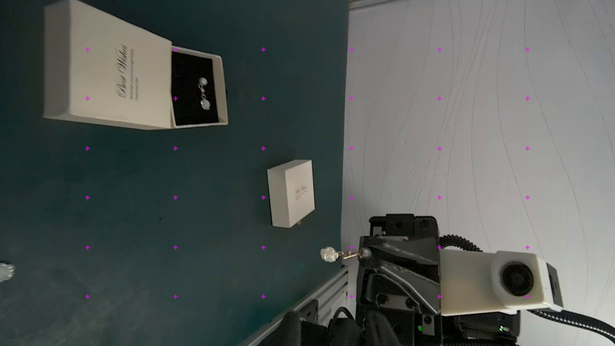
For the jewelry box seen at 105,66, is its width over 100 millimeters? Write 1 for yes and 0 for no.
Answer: 0
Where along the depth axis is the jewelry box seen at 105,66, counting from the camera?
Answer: 216 millimeters.
